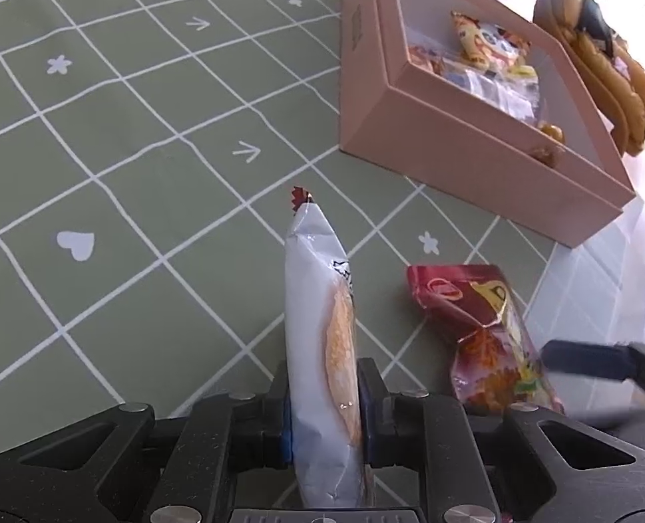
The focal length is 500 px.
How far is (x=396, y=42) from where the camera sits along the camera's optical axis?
0.241m

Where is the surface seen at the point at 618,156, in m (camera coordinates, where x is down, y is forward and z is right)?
(-0.076, 0.313, 0.216)

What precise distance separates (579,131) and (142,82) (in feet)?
1.062

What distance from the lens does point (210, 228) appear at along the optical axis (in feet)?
0.685

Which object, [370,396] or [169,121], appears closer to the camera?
[370,396]

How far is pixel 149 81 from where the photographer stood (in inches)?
9.30

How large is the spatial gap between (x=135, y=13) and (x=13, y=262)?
0.179 m

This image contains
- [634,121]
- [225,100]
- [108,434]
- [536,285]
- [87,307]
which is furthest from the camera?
[634,121]

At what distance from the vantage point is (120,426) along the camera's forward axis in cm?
8.5

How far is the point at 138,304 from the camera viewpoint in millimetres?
177

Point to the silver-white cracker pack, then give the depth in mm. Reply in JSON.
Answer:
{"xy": [320, 346], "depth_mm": 111}

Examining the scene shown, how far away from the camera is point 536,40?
0.397 meters

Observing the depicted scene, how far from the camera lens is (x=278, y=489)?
0.161 m

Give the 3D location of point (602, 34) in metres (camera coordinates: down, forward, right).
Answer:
(-0.951, 1.705, 1.181)

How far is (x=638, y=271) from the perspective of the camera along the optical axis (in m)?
0.386

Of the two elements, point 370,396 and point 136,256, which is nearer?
point 370,396

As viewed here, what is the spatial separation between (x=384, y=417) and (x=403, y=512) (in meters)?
0.042

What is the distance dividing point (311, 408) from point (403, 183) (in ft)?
0.656
